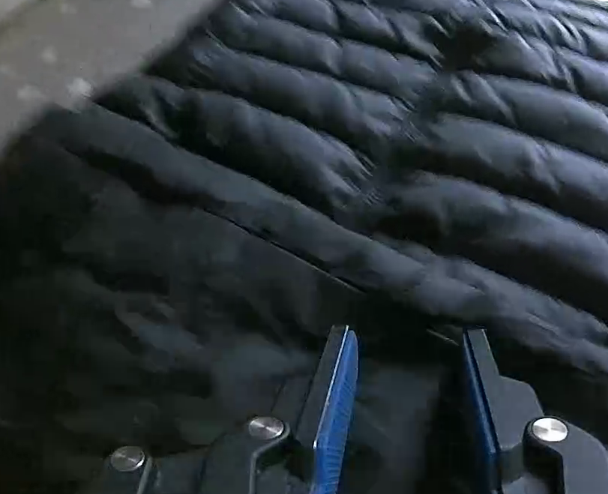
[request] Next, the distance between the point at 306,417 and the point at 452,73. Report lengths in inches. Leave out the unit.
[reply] 9.0
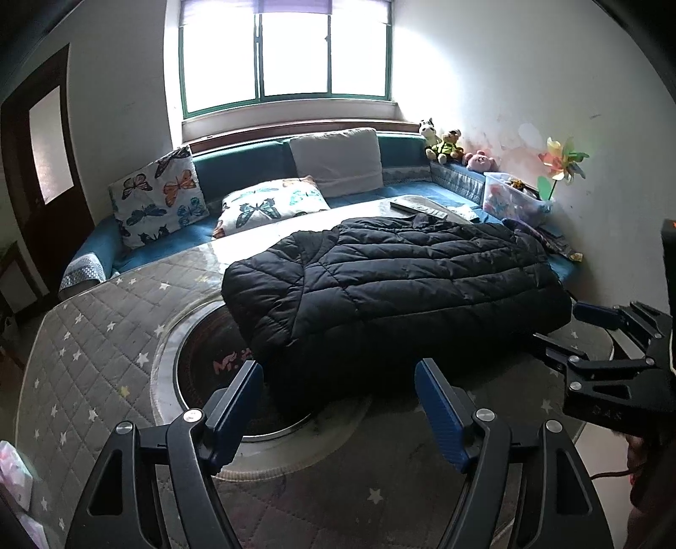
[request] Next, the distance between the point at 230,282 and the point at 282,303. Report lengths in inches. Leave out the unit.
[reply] 3.7
